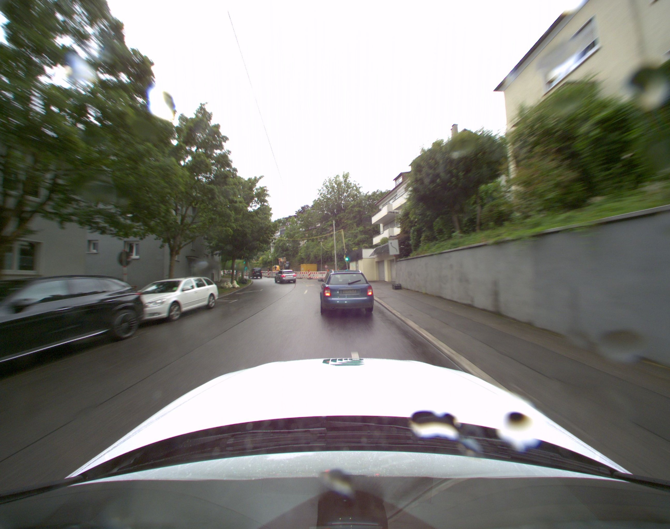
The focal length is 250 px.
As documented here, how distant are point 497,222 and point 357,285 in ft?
19.7

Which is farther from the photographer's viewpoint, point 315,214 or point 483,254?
point 315,214

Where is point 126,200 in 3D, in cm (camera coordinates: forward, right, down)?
(1025, -870, -251)

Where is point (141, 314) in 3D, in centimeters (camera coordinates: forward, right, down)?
(673, -532, 136)

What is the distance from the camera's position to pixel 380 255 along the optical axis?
978 inches

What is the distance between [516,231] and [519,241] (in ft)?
2.12

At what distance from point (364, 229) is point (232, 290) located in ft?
80.8

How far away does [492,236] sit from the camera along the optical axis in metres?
8.00

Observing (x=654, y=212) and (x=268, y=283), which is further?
(x=268, y=283)

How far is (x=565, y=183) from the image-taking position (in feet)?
21.3

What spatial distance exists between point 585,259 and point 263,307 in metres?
9.30

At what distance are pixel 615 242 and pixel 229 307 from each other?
11505 mm

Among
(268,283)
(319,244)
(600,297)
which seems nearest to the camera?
(600,297)

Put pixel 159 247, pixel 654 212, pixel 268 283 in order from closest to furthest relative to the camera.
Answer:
pixel 654 212, pixel 159 247, pixel 268 283

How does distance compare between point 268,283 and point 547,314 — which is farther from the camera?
point 268,283

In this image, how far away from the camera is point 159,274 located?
1732cm

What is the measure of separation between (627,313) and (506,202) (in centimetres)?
438

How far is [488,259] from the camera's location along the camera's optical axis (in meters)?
7.04

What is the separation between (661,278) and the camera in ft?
10.8

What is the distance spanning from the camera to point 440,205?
11.5m

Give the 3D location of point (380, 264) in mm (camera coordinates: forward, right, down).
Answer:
(25955, 4200, 202)

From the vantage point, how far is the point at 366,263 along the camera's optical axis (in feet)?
86.4

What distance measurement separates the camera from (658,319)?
3320 millimetres
